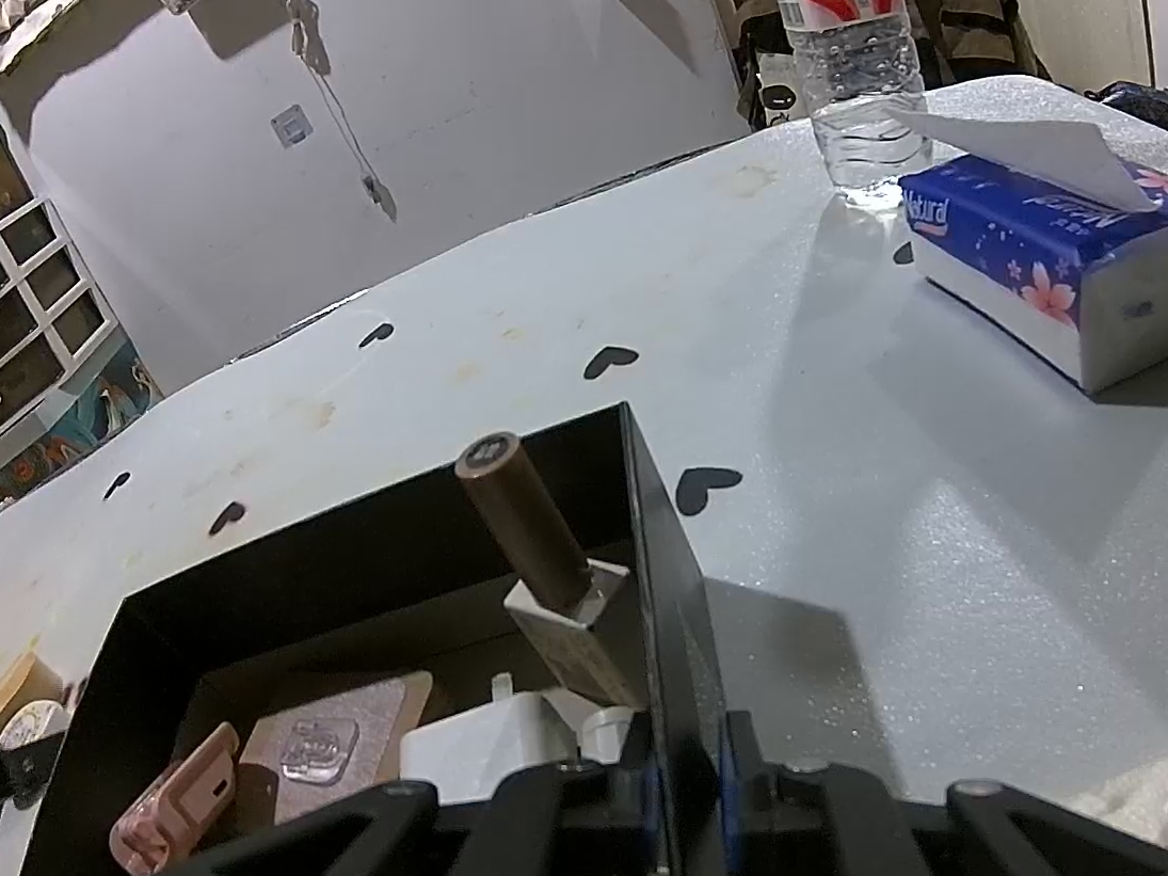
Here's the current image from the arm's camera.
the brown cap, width 17 mm
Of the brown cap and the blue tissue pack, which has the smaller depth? the brown cap
